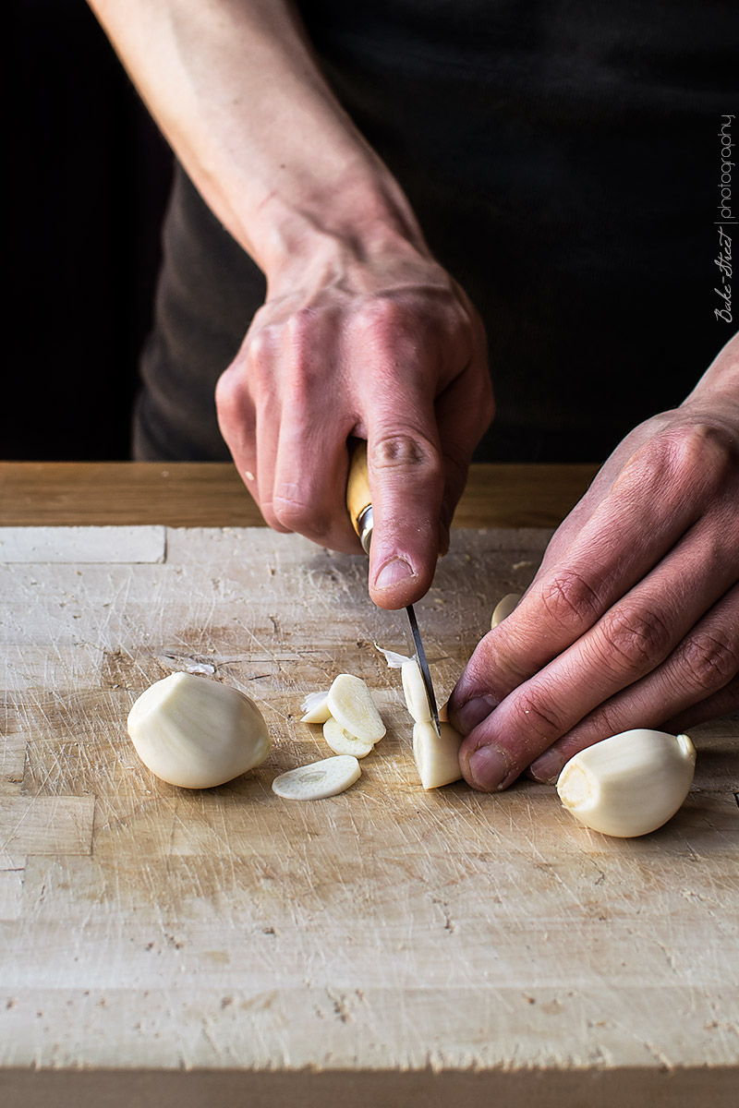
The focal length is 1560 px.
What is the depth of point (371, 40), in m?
0.582
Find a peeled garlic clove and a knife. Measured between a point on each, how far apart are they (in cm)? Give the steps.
Peeled garlic clove: pixel (198, 731), depth ≈ 40.1 cm
Knife: pixel (365, 538), depth ≈ 43.4 cm
Offset in the image plane ≈ 6.6 cm
Depth offset = 43.4 - 40.1 = 3.3 cm
Straight-line distance = √(offset in the image plane² + depth offset²) = √(6.6² + 3.3²) = 7.4 cm
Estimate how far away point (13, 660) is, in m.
0.450
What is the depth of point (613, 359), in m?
0.618
